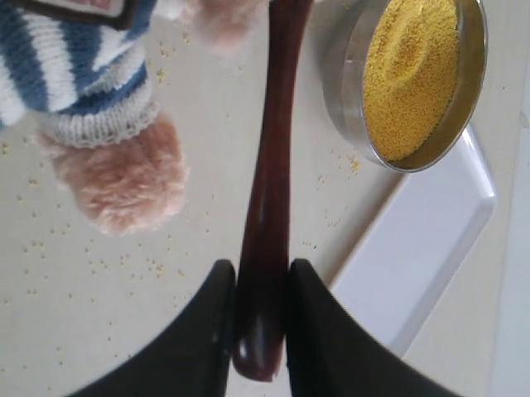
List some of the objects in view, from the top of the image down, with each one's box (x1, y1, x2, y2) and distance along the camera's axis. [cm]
- metal bowl: [322, 0, 487, 173]; 25.8 cm
- pink plush toy: [0, 0, 267, 234]; 11.7 cm
- yellow grain: [364, 0, 459, 160]; 30.8 cm
- white plastic tray: [331, 127, 497, 356]; 45.7 cm

